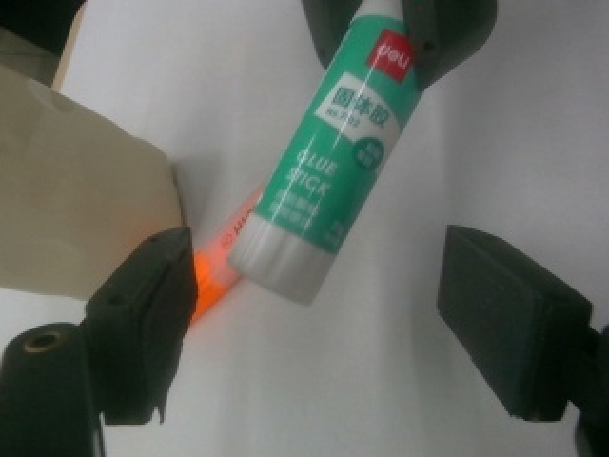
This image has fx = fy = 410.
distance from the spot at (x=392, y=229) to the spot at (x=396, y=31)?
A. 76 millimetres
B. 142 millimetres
A

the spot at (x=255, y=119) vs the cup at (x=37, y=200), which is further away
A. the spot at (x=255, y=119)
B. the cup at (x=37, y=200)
A

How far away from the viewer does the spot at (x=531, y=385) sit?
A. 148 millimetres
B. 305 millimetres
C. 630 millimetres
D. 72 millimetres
D

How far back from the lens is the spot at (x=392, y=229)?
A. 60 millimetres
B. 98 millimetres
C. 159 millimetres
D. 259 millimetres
C

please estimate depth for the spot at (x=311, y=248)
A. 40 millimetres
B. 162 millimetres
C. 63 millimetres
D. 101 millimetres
D

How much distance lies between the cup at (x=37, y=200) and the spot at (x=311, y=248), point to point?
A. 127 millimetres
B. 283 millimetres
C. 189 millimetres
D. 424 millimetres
A

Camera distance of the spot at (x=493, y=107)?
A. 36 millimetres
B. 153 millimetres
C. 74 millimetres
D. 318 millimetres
B

